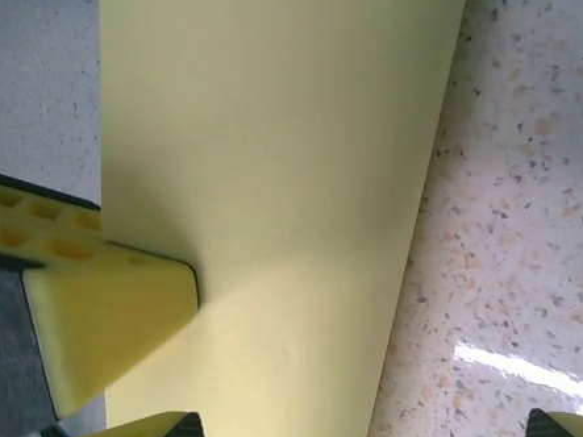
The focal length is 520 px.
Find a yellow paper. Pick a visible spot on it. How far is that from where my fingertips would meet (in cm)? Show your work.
Where the fingertips would meet: at (364, 436), depth ≈ 9.3 cm
Yellow paper: at (278, 54), depth ≈ 11.0 cm
Forward = object depth - fingertip depth = 11.0 - 9.3 = 1.7 cm
Right of the fingertips ≈ -1.8 cm
Down from the fingertips ≈ -7.5 cm
Straight-line distance = sqrt(forward^2 + right^2 + down^2) = sqrt(1.7^2 + (-1.8)^2 + (-7.5)^2) = 7.9 cm
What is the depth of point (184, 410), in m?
0.148
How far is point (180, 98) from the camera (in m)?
0.114
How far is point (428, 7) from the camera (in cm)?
11.2
